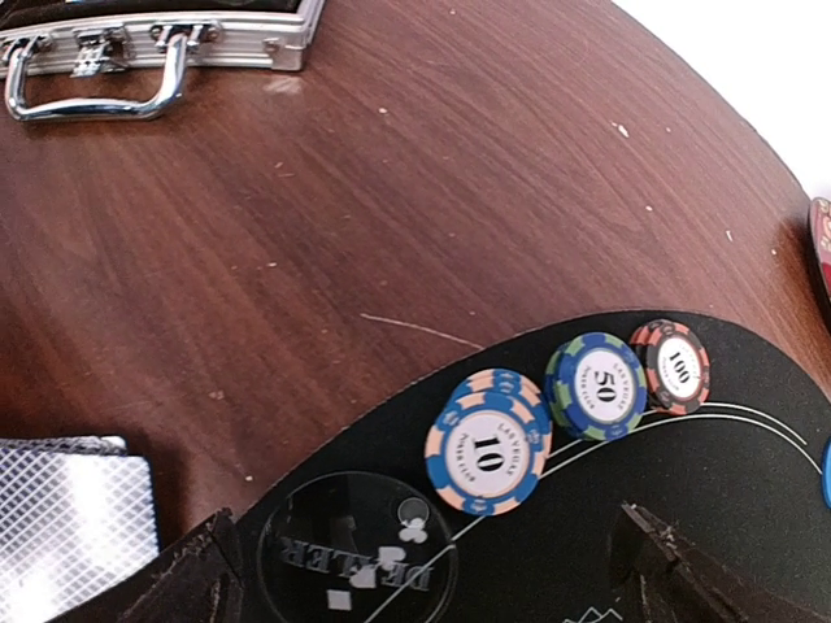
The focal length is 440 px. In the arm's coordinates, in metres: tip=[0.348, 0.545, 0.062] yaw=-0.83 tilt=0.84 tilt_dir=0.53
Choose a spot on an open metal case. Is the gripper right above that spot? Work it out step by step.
Open metal case: pixel (157, 39)
Going straight down, the gripper lands at: (403, 529)
Offset right in the picture ≈ -0.120 m
Offset up in the picture ≈ 0.187 m
Picture right, in the arm's axes = (cos(yaw), sin(yaw)) = (cos(-0.83), sin(-0.83)) = (0.675, -0.738)
Picture up, in the arm's axes = (-sin(yaw), cos(yaw)) = (0.738, 0.675)
Move = offset right * picture right + offset up * picture up = -0.120 * (0.675, -0.738) + 0.187 * (0.738, 0.675) = (0.057, 0.215) m
Goal = tip + move = (0.348, 0.545) + (0.057, 0.215) = (0.405, 0.760) m
Length of the move = sqrt(0.057^2 + 0.215^2) = 0.222 m
Lined up (within 0.02 m)? 0.222 >= 0.02, so no
